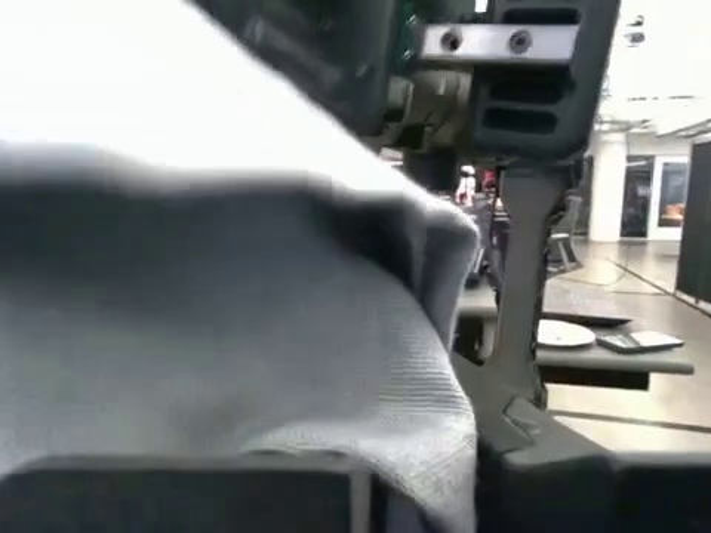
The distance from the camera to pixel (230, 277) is 7.9 cm.
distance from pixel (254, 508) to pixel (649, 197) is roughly 576.7 cm
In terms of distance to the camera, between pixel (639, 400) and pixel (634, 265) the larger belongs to pixel (634, 265).
